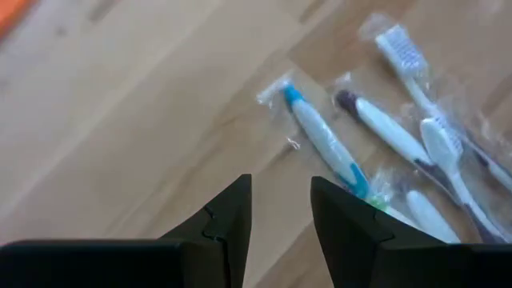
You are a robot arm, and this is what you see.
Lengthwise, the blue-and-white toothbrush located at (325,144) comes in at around 8.5 cm.
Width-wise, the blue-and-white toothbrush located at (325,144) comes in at 1.4 cm.
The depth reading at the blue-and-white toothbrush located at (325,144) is 16.3 cm.
